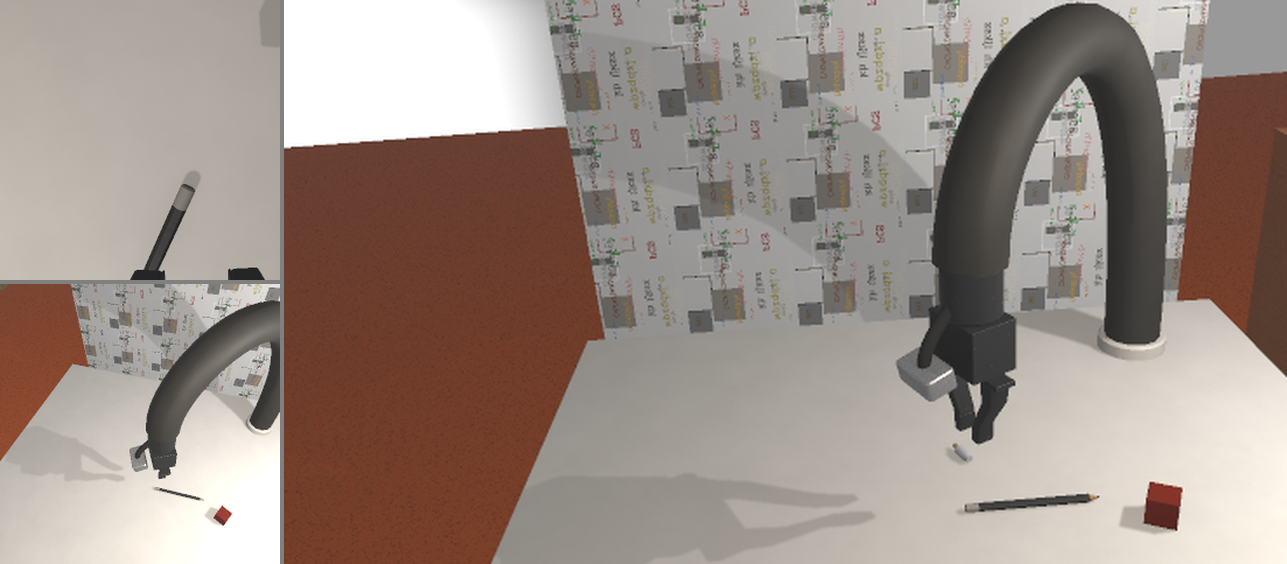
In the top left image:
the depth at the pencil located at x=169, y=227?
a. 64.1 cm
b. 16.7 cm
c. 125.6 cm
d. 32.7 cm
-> b
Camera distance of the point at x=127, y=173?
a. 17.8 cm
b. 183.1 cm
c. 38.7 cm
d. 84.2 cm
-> a
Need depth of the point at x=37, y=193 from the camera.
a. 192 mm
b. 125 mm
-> a
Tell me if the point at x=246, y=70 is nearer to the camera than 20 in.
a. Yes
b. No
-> a
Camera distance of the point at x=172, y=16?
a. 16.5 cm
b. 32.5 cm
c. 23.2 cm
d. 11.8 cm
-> a
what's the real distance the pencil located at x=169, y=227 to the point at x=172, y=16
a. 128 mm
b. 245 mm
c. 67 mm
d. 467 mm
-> a
